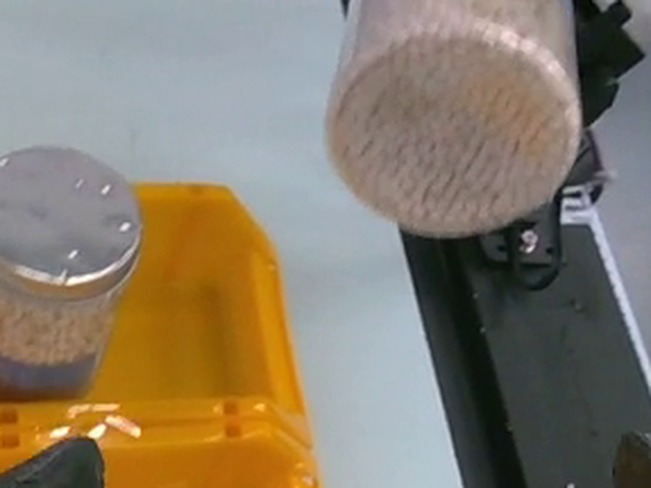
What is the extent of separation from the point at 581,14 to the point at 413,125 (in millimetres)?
342

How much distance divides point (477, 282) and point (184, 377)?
0.686 ft

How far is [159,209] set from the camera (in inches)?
16.76

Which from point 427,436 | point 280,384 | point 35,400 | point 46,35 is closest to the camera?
point 35,400

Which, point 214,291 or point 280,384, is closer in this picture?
point 280,384

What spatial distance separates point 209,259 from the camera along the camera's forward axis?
469 mm

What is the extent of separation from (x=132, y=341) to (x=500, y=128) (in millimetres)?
300

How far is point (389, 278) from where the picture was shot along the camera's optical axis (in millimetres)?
550

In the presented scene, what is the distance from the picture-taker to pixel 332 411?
48.3 cm

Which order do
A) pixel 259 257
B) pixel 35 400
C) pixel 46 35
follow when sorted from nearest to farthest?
pixel 35 400 → pixel 259 257 → pixel 46 35

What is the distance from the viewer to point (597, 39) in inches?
19.91

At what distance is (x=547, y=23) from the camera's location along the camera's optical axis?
20.5 centimetres

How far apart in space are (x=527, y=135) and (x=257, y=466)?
0.799 feet

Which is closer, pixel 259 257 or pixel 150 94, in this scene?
pixel 259 257

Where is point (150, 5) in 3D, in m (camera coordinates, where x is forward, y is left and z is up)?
(0.599, 0.112, 0.151)

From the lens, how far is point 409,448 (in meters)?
0.488

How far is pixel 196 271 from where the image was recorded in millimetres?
473

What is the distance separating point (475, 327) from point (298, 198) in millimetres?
137

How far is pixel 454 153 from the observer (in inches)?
8.27

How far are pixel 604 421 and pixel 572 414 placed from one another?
0.024 meters

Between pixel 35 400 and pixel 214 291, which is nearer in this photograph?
pixel 35 400

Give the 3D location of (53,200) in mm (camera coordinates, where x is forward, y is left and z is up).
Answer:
(312, 93, 14)

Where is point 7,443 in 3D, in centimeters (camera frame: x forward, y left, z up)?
(33.4, 12.1, -7.6)
